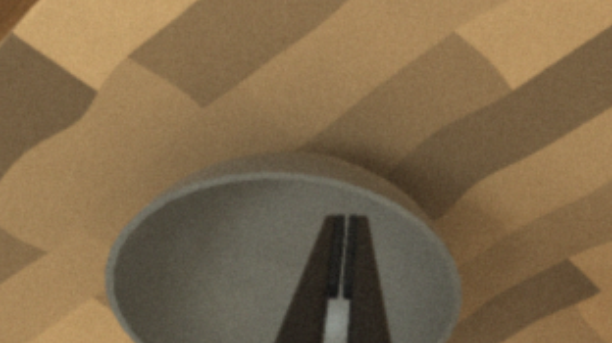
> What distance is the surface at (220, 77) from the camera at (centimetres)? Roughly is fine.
23 cm.
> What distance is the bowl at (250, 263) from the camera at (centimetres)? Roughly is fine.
30 cm.
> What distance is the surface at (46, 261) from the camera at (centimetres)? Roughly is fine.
31 cm.
